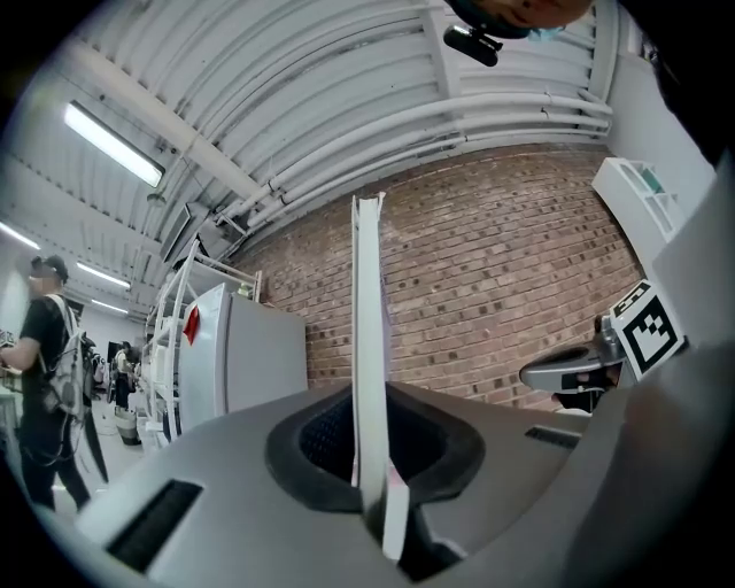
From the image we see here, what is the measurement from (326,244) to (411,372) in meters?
1.036

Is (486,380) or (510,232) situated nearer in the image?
(486,380)

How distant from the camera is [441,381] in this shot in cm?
72.1

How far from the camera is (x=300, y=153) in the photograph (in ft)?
4.023

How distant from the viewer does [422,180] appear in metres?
1.113

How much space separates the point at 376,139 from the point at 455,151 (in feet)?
2.110

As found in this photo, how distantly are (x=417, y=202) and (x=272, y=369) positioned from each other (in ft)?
4.250

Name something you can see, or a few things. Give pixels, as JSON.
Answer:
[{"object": "notebook", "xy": [369, 346]}]

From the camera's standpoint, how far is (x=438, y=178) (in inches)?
42.01

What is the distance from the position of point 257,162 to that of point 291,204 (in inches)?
23.13

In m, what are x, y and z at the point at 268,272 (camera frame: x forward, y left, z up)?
(1.449, 0.896, 0.202)

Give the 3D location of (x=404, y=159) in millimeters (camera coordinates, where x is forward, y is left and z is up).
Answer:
(1094, -290, 1028)

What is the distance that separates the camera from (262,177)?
4.440 feet

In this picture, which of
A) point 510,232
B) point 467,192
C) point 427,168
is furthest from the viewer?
point 427,168

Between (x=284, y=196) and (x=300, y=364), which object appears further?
(x=284, y=196)

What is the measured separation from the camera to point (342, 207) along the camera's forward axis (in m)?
1.327

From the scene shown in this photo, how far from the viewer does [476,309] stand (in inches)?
29.75

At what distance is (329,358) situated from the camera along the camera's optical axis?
0.972 m
